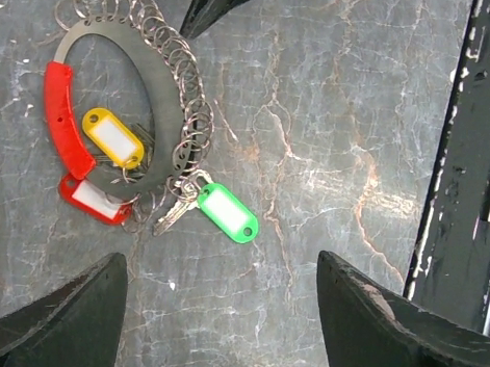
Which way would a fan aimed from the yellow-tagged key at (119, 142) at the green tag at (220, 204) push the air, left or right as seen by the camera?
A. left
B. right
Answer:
B. right
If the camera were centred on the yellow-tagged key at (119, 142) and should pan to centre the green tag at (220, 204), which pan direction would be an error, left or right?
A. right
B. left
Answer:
B. left
